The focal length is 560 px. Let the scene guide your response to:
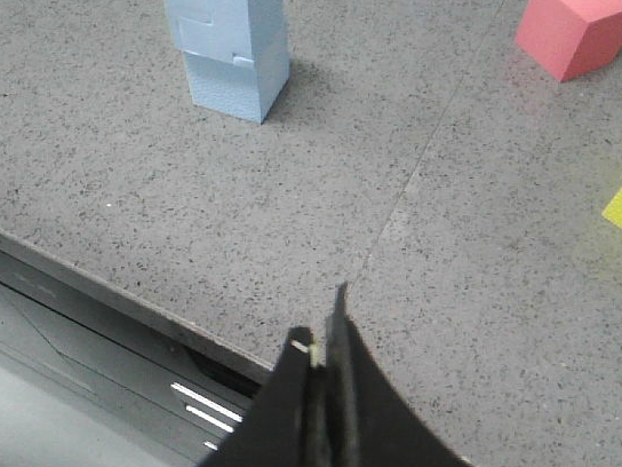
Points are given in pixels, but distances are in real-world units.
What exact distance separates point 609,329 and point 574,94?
8.26 inches

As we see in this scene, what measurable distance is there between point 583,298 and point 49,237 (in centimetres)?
34.9

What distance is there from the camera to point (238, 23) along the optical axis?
0.359m

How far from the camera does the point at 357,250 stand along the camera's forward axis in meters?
0.377

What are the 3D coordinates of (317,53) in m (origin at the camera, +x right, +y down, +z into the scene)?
(0.005, -0.157, 0.486)

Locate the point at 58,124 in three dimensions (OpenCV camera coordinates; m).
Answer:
(-0.194, -0.084, 0.434)

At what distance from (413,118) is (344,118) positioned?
55 millimetres

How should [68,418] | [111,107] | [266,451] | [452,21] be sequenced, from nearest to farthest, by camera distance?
1. [266,451]
2. [111,107]
3. [452,21]
4. [68,418]

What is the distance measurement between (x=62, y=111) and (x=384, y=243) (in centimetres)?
27.2

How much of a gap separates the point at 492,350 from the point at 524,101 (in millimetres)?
223

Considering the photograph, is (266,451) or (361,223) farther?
(361,223)

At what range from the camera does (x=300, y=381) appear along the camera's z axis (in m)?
0.090

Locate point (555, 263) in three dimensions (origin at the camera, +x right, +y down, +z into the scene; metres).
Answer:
(0.161, 0.020, 0.374)

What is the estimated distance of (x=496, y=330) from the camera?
0.347 metres

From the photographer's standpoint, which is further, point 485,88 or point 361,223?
point 485,88

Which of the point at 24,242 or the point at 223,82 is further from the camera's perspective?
the point at 223,82

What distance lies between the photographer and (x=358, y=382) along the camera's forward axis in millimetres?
89

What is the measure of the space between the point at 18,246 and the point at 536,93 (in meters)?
0.411

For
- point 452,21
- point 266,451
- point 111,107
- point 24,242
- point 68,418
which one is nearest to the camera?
point 266,451

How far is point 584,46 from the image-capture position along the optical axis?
0.443 meters

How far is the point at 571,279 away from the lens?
14.48 inches

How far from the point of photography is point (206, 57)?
0.402 metres

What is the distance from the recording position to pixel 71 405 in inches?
44.79
